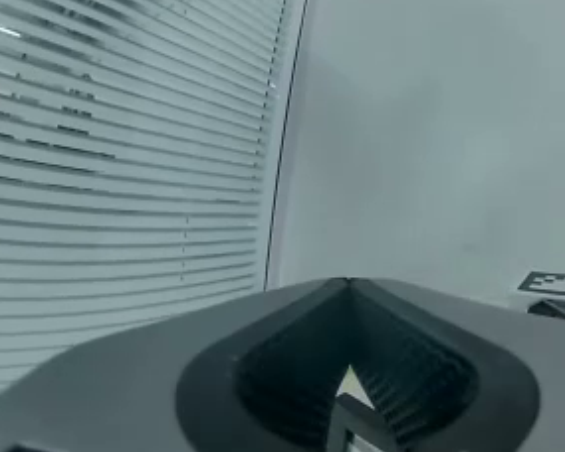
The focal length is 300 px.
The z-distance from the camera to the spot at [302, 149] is 25.2 inches.
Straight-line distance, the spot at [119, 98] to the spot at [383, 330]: 16.7 inches.
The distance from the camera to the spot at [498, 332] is 2.6 inches.
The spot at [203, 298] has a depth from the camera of 21.8 inches.
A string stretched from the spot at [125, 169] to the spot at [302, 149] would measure 14.3 inches.
